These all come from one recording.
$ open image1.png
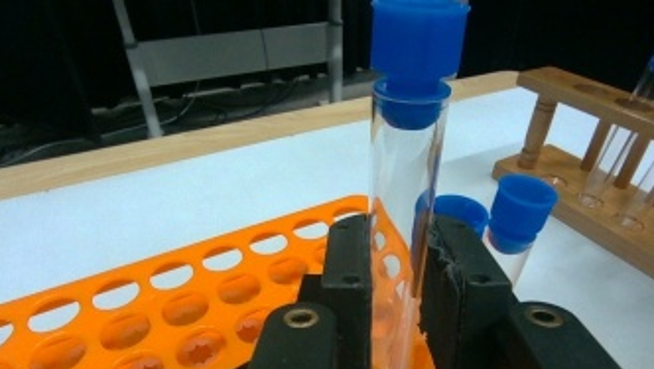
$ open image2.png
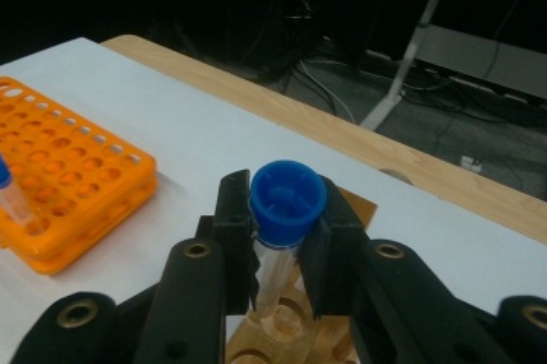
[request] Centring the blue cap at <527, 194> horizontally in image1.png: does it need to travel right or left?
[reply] Left
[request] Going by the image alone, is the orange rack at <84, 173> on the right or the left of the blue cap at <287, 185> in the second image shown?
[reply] Left
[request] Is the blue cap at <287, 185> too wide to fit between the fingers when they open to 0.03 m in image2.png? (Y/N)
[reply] N
